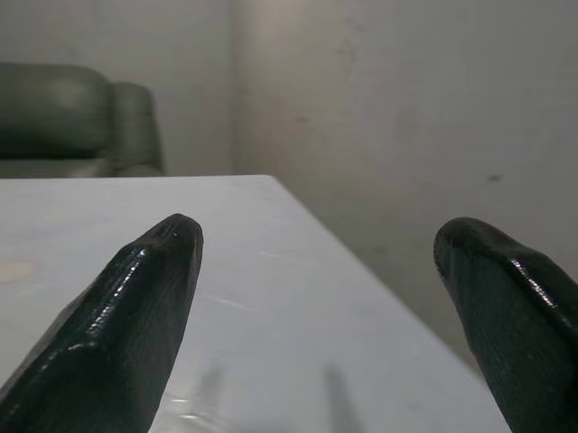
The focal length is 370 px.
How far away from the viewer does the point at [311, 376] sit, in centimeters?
About 27.1 centimeters from the camera.
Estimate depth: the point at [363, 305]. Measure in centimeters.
It's 36.5 centimeters away.
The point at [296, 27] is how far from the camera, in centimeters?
About 94.8 centimeters from the camera.
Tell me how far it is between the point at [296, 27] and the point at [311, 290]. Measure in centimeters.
Roughly 79.0 centimeters in a straight line.
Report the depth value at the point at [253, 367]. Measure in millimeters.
Its depth is about 277 millimeters.
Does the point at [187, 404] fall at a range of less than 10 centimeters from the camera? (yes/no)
No
